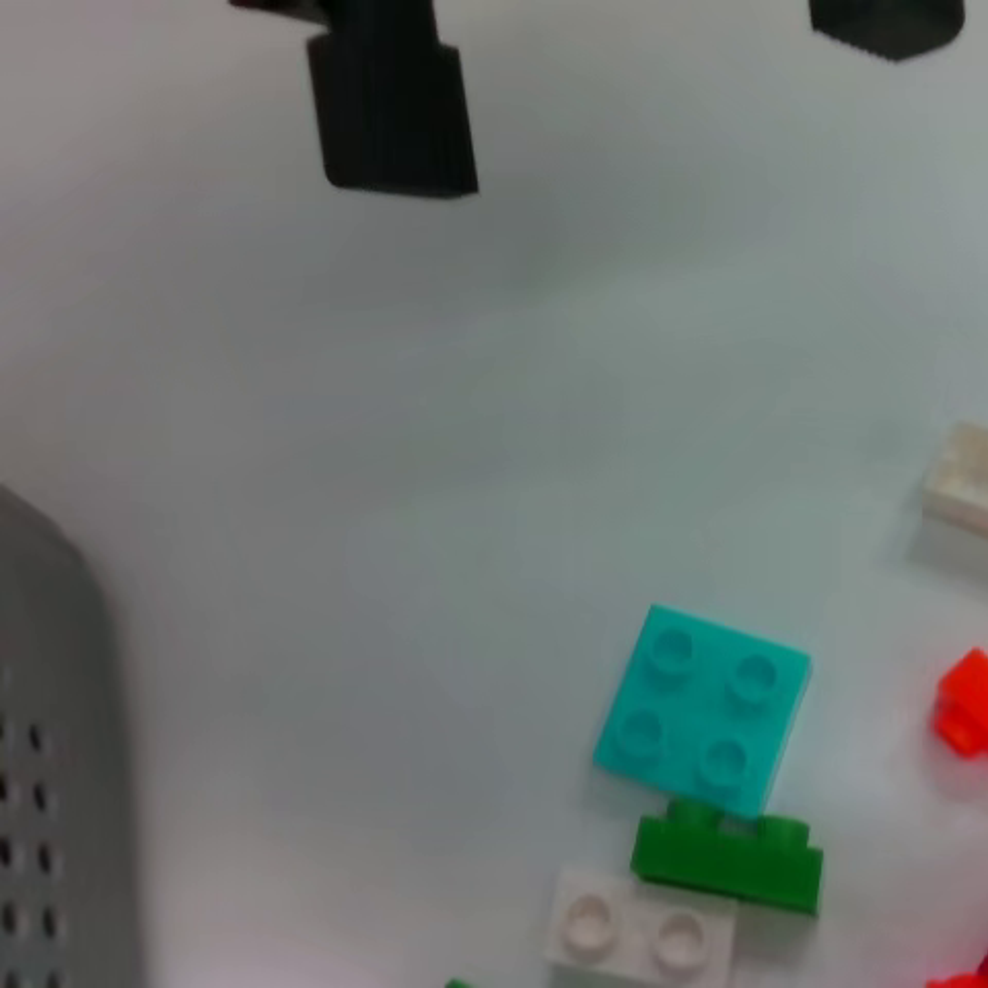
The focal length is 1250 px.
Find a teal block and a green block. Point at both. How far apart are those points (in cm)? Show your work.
Teal block: at (702, 715), depth ≈ 21.9 cm
Green block: at (770, 865), depth ≈ 20.4 cm
Gap in the image plane ≈ 2.4 cm
Depth gap = 21.9 − 20.4 = 1.5 cm
Total distance = √(gap in the image plane² + depth gap²) = √(2.4² + 1.5²) = 2.8 cm
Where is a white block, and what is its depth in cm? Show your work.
Position in the image: (624, 927)
Opposite edges: (551, 912), (730, 950)
Apparent size = √((730 − 551)² + (950 − 912)²) = 183 px
Actual size ≈ 3.1 cm
Distance from the camera = focal length × actual size / apparent size = 1250 × 3.1 / 183 = 21.2 cm
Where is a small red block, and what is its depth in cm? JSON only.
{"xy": [984, 711], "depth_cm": 20.7}
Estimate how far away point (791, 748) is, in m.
0.223
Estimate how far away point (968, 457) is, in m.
0.226
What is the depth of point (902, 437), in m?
0.241
